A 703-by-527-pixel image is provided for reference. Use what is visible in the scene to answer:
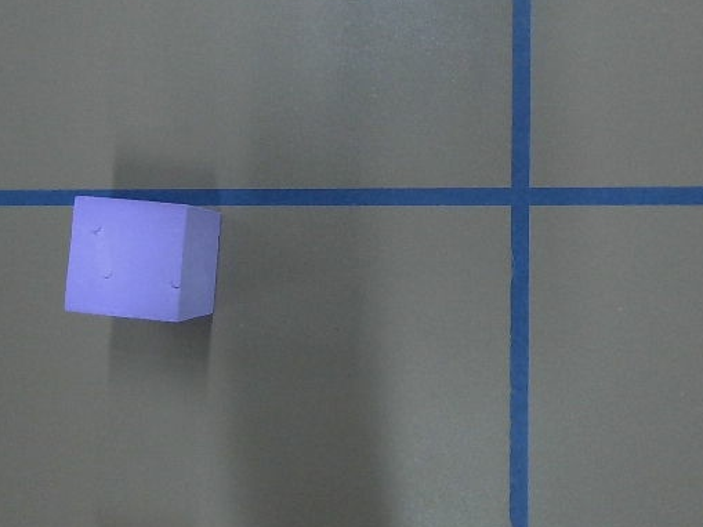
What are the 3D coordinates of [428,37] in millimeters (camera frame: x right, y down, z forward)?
(45, -132, 369)

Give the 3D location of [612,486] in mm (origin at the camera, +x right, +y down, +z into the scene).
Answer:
(143, 123, 360)

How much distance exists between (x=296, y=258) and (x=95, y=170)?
13.6 cm

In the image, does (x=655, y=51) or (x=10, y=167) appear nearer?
(x=655, y=51)

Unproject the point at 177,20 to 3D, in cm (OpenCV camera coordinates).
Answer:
(-10.6, -14.9, 38.1)

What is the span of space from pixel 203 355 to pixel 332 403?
8.1 cm

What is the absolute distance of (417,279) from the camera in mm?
369

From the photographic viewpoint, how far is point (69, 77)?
1.267 feet

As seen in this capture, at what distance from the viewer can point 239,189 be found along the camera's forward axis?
377mm

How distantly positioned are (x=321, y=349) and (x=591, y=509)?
17.3 cm

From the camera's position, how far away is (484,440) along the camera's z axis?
0.366m

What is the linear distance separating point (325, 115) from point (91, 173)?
0.148 meters

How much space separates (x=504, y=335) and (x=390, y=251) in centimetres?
8.0

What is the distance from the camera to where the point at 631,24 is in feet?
1.183

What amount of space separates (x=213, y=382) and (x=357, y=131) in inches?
6.74

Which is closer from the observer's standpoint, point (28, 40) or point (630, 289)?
point (630, 289)

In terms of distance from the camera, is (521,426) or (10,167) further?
(10,167)

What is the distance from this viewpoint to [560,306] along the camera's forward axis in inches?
14.29

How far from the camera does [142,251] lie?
320 mm

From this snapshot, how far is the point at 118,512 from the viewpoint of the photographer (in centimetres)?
38.1

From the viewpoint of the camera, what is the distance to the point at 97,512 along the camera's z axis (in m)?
0.382
